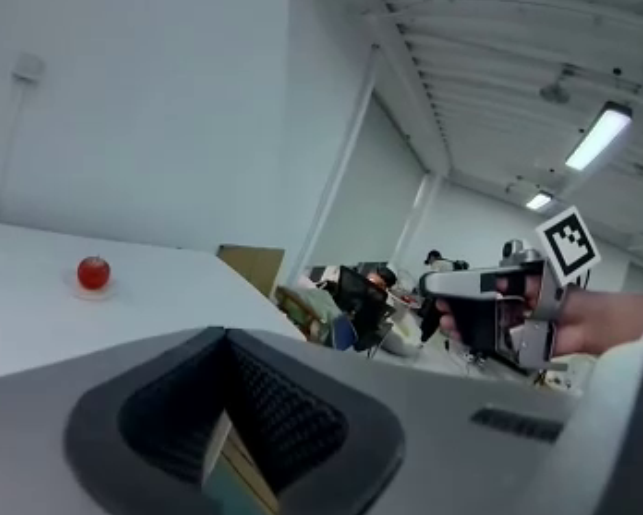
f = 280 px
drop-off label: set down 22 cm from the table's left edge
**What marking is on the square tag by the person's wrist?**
It has a black and white blocky fiducial-style pattern.

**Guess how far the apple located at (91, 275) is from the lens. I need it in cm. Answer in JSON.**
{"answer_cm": 49.0}

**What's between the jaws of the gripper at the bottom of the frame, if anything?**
A flat, greenish and tan item

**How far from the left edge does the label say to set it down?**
22 cm

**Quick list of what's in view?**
A red apple on a small pale dish, a white table, gripper jaws, a hand in a handheld device with a square tag, background clutter and ceiling lights.

